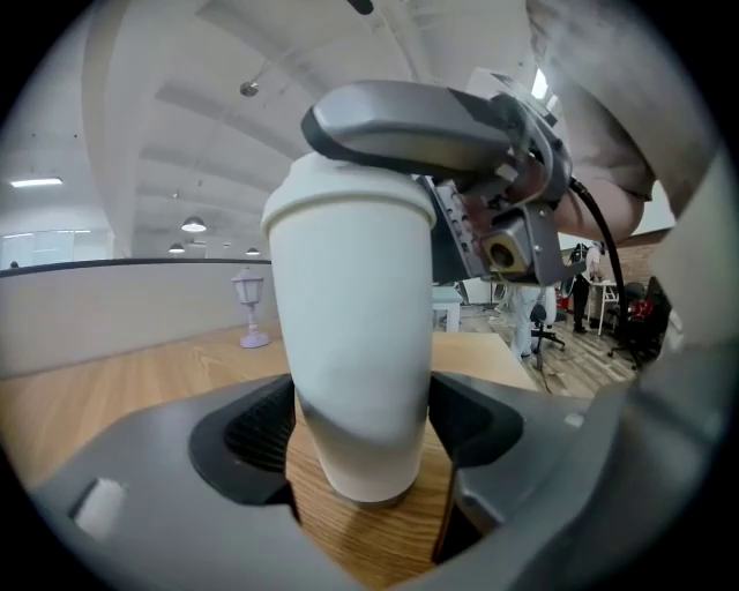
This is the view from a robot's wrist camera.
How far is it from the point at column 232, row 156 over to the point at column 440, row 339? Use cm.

488.0 centimetres

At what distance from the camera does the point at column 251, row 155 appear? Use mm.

2807 millimetres

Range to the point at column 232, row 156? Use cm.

263.9 centimetres

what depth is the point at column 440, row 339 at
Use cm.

37.2 centimetres

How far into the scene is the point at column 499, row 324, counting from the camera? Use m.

2.691 metres

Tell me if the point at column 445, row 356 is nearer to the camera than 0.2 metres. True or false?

false

